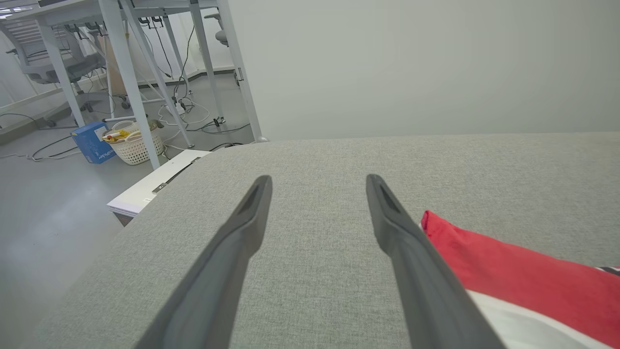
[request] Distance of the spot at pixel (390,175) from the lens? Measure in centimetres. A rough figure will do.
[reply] 32cm
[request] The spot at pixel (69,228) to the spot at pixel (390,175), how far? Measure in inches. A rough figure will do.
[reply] 53in
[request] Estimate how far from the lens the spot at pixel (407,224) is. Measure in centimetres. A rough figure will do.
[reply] 8cm
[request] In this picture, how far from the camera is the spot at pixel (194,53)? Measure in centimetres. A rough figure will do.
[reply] 262cm
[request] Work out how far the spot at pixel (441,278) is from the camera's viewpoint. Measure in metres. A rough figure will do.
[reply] 0.06m
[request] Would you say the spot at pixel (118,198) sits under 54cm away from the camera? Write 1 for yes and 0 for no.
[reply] 0
